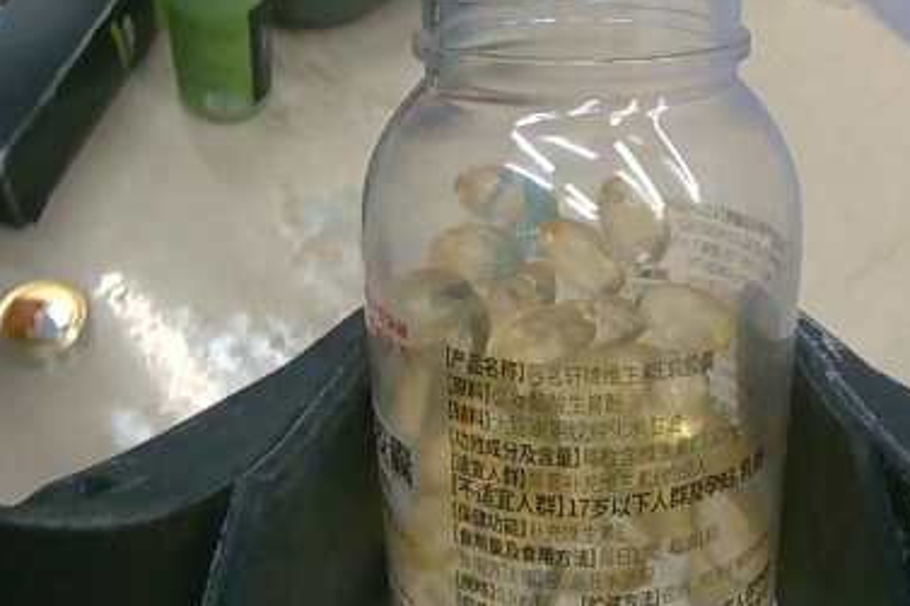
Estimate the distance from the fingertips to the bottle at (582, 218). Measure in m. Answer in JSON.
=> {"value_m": 0.065}
